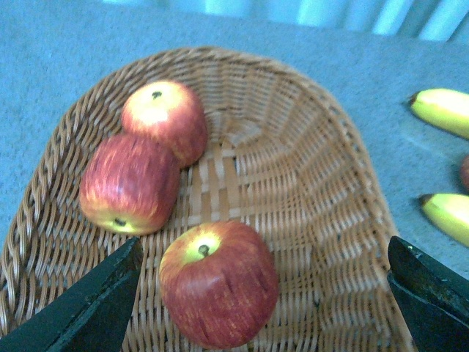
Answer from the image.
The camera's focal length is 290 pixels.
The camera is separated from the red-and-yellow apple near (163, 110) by 0.217 m.
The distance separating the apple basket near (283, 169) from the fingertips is 0.178 m.
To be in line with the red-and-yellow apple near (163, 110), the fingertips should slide 0.061 m left.
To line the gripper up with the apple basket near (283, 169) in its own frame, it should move 0.038 m right and 0.058 m down.
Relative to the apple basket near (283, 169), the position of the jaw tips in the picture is lower.
